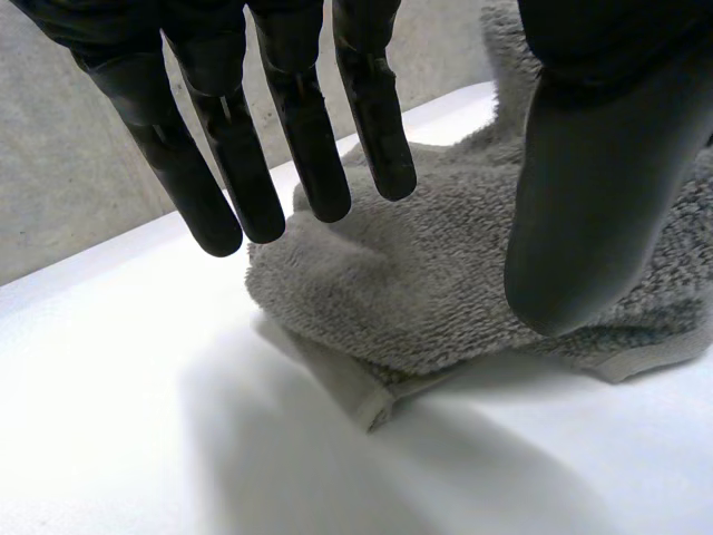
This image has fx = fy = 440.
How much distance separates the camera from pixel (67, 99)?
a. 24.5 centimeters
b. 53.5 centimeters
b.
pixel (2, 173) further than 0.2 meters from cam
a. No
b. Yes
b.
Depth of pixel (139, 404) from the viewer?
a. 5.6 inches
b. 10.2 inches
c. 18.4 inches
b.
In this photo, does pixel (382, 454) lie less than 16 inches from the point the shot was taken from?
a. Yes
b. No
a.
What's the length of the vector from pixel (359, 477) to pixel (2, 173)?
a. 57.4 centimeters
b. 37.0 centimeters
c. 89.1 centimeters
a.
